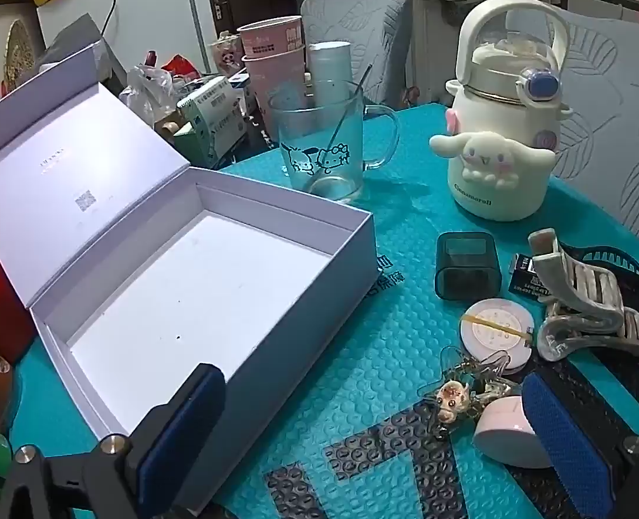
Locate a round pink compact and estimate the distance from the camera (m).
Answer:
[496,332], 0.207 m

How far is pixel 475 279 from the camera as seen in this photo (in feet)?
0.731

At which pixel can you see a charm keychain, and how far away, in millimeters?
(460, 397), 163 millimeters

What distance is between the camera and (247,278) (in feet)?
0.978

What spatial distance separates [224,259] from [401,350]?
179 mm

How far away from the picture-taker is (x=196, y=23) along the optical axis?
0.838 m

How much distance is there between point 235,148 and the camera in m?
0.508

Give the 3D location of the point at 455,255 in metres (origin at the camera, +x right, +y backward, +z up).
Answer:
(0.091, -0.231, 0.002)

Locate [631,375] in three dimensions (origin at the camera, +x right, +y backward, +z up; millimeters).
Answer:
(207, -165, -80)

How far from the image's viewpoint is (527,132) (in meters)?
0.221

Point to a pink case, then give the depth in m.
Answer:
[507, 432], 0.136 m

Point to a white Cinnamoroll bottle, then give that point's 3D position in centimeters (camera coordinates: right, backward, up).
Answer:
(501, 148), at (12.9, -22.7, 8.2)

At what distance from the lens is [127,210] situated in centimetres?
31.3

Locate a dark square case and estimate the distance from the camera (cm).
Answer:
(467,266), 22.0 cm

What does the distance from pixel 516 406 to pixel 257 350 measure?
13.2 cm

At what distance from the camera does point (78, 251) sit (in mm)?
280

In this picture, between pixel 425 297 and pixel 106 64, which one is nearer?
pixel 425 297

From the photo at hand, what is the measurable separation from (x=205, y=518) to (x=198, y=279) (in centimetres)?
19.9

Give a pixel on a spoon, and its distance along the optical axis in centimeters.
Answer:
(347, 109), 28.3 centimeters

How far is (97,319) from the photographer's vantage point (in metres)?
0.295

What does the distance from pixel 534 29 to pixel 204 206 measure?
1.728 ft

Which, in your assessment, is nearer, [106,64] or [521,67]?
[521,67]

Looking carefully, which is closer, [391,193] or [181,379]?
[181,379]
